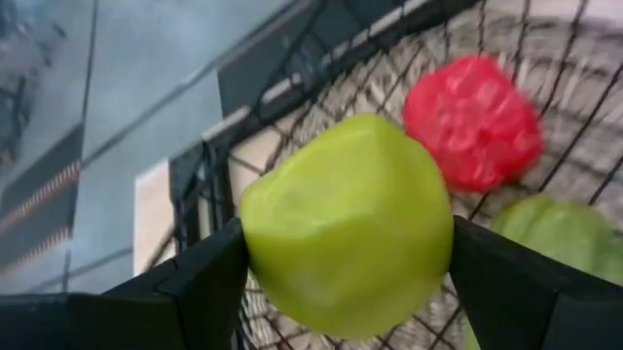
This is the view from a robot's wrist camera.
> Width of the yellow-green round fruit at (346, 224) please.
The yellow-green round fruit at (346, 224): about 2.8 in.
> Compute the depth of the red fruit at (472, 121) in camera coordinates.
Maybe 7.1 in.
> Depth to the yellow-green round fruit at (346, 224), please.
3.4 in, roughly.
